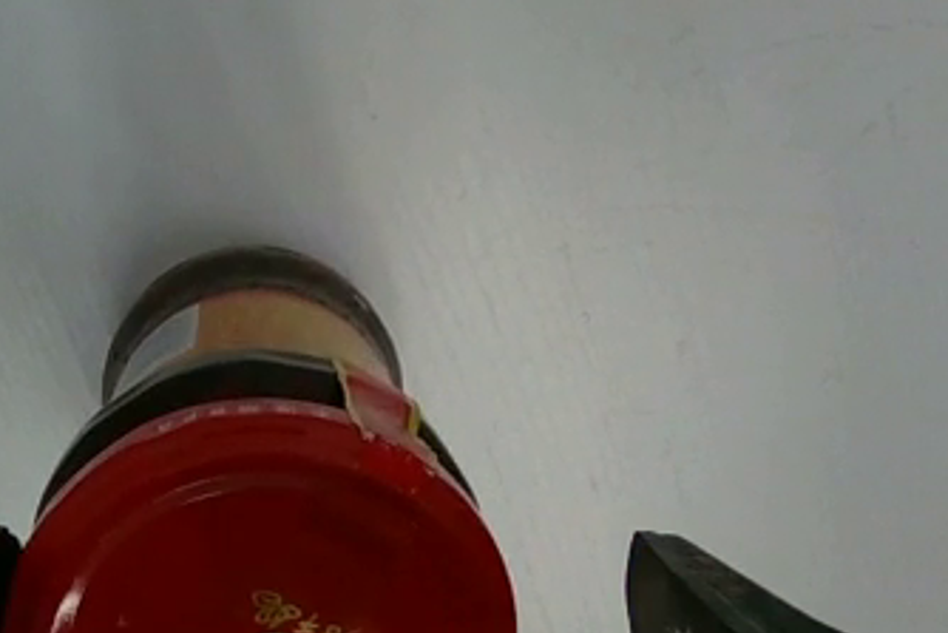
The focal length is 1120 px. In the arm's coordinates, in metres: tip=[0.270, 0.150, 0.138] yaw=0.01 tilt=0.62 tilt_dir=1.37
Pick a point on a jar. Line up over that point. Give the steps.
Jar: at (259, 631)
Where the gripper would land: (318, 553)
Gap right in the picture ≈ -0.008 m
Gap up in the picture ≈ -0.005 m
Picture right, in the arm's axes = (cos(yaw), sin(yaw)) = (cos(0.01), sin(0.01)) = (1.000, 0.010)
Picture up, in the arm's axes = (-sin(yaw), cos(yaw)) = (-0.010, 1.000)
Move = gap right × picture right + gap up × picture up = -0.008 × (1.000, 0.010) + (-0.005) × (-0.010, 1.000) = (-0.008, -0.005) m
New position = tip + move = (0.270, 0.150) + (-0.008, -0.005) = (0.262, 0.145) m
Length of the move = √((-0.008)² + (-0.005)²) = 0.009 m
Already lined up (within 0.02 m)? 0.009 < 0.02, so yes
